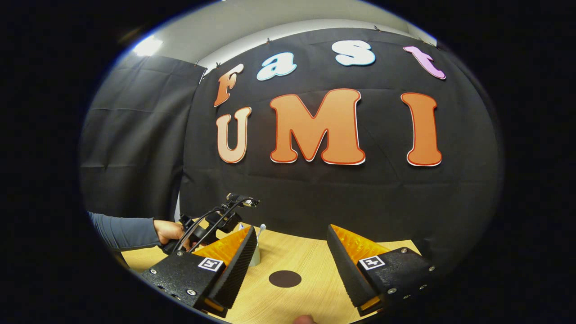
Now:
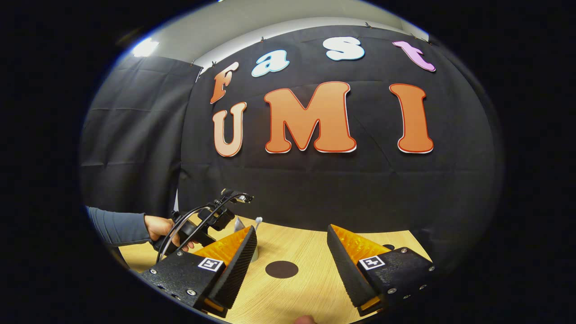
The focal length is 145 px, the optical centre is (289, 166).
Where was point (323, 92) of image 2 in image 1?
[332, 100]
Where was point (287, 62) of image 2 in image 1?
[294, 65]
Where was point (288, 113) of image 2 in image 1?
[295, 121]
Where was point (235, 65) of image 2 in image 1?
[240, 67]
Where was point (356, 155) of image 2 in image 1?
[364, 167]
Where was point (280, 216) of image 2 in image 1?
[283, 224]
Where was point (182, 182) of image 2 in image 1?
[184, 187]
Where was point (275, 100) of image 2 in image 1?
[281, 106]
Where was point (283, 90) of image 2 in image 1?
[290, 96]
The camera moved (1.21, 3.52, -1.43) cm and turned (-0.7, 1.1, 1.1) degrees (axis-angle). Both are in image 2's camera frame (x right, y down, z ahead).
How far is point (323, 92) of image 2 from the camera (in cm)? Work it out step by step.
Match in image 1: (332, 100)
Lens distortion: too large to triangulate
Depth by eye ≈ 46.1 cm
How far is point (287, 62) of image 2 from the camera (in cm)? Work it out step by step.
Match in image 1: (294, 65)
Lens distortion: too large to triangulate
Depth by eye ≈ 53.2 cm
